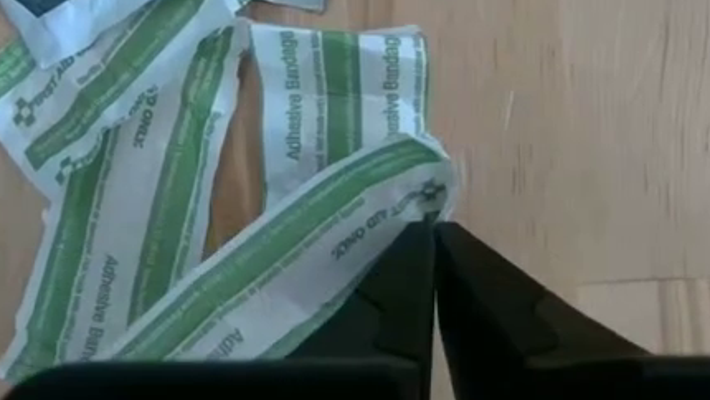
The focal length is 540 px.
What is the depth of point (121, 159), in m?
0.108
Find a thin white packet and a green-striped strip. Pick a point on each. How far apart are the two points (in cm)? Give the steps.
Thin white packet: pixel (126, 219), depth ≈ 10.8 cm
Green-striped strip: pixel (167, 240), depth ≈ 10.9 cm
Difference in the image plane ≈ 0.9 cm
Depth difference = 10.9 − 10.8 = 0.1 cm
Straight-line distance = √(difference in the image plane² + depth difference²) = √(0.9² + 0.1²) = 0.9 cm
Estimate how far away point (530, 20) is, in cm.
11.1
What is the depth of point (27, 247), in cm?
11.0
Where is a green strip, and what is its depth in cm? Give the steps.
Location: (339, 42)
Opposite edges: (340, 159), (342, 34)
Apparent span = √((342 − 340)² + (159 − 34)²) = 125 px
Real span ≈ 2.6 cm
Depth = focal length × real span / apparent span = 540 × 2.6 / 125 = 11.2 cm
